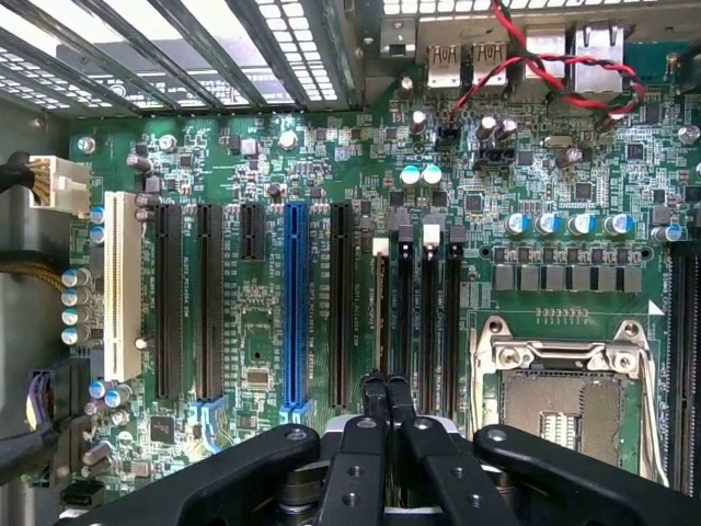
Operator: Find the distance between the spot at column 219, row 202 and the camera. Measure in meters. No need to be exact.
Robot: 0.20 meters
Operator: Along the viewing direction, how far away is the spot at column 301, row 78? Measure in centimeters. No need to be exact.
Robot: 16 centimeters
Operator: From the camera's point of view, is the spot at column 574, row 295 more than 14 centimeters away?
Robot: yes
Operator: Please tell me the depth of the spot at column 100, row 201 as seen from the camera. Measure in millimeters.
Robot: 207 millimeters
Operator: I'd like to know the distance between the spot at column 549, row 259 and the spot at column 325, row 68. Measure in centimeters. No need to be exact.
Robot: 12 centimeters
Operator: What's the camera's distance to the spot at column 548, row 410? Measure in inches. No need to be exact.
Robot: 7 inches
